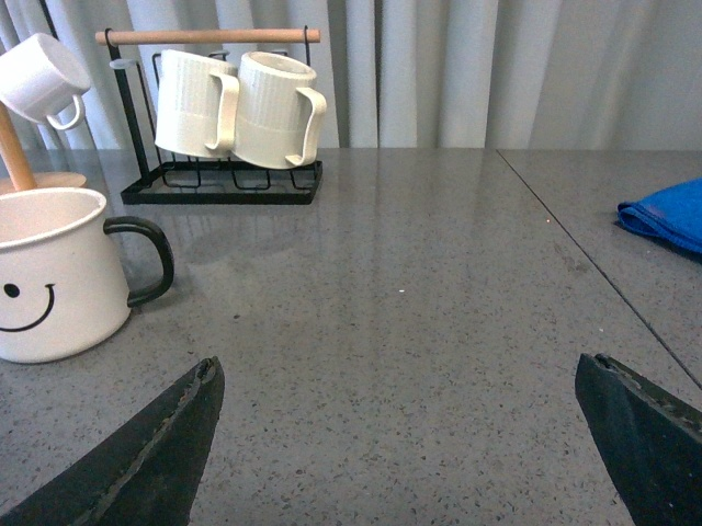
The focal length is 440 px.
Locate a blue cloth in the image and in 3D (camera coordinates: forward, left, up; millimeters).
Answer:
(667, 214), at (402, -294, 51)

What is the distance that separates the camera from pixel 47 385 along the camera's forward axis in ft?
0.844

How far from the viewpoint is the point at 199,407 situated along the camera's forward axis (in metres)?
0.089

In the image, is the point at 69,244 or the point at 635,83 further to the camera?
the point at 635,83

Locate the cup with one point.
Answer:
(55, 275)

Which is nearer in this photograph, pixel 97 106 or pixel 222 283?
pixel 222 283

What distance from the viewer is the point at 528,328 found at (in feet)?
0.987

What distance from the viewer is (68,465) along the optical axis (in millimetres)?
211

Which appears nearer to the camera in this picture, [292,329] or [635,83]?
[292,329]

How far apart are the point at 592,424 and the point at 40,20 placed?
84.0 cm

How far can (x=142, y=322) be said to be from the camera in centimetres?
30.9

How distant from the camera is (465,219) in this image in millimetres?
462

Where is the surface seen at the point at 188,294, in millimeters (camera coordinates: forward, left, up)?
(341, 128, -20)

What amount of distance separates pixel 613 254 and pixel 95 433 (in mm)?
417

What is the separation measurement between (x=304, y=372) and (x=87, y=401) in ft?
0.406

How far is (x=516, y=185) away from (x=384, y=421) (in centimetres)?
41.6

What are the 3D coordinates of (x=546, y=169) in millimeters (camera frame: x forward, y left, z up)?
(608, -273, 139)

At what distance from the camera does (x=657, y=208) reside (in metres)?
0.411

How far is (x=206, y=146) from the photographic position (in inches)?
17.83
